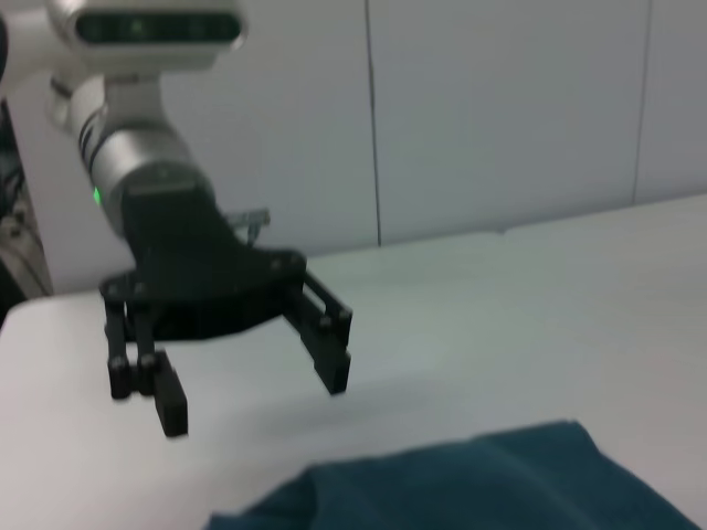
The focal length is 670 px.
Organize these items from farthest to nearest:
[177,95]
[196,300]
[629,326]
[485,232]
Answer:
[485,232] → [177,95] → [629,326] → [196,300]

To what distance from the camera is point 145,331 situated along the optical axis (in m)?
0.299

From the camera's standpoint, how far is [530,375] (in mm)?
528

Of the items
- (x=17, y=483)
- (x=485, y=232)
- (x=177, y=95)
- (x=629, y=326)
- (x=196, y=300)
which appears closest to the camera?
(x=196, y=300)

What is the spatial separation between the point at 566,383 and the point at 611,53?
0.531 metres

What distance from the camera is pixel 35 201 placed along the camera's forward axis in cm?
74.4

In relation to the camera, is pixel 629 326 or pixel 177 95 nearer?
pixel 629 326

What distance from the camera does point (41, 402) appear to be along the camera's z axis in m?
0.538

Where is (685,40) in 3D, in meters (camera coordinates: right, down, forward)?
(0.429, -0.299, 0.890)

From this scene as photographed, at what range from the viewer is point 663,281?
2.271 feet

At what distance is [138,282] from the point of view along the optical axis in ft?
1.029

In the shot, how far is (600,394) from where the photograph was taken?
498 mm

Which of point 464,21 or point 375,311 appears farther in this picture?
point 464,21

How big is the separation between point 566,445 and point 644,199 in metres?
0.633

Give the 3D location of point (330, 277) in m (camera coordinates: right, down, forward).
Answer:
(-0.033, 0.012, 0.757)

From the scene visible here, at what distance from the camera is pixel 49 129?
0.721m

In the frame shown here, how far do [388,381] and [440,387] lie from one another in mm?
42

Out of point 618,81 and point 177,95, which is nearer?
point 177,95

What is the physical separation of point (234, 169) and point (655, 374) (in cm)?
49.8

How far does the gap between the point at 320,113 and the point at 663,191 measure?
1.705ft

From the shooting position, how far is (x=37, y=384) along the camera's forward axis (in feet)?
1.858

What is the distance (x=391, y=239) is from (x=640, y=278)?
0.305m

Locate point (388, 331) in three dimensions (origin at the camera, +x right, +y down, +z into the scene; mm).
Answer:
(26, 60, 619)
